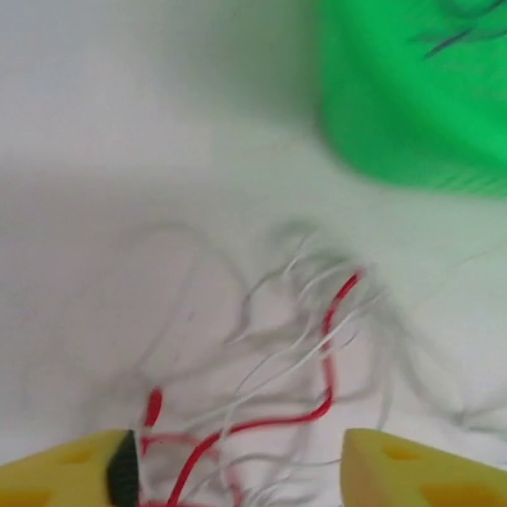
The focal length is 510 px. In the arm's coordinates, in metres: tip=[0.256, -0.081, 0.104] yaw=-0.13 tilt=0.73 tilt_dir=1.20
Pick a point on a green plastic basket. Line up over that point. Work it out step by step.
Green plastic basket: at (480, 76)
Spot straight below the gripper: (185, 428)
Offset right in the image ≈ 0.137 m
Offset up in the image ≈ 0.156 m
Image right, in the arm's axes = (cos(yaw), sin(yaw)) = (cos(-0.13), sin(-0.13)) = (0.992, -0.130)
Image up, in the arm's axes = (-sin(yaw), cos(yaw)) = (0.130, 0.992)
Move = offset right × image right + offset up × image up = 0.137 × (0.992, -0.130) + 0.156 × (0.130, 0.992) = (0.156, 0.137) m
New position = tip + move = (0.256, -0.081) + (0.156, 0.137) = (0.412, 0.056) m
Distance to move = √(0.156² + 0.137²) = 0.208 m
Lined up before the move (within 0.02 m)? 0.208 ≥ 0.02, so no
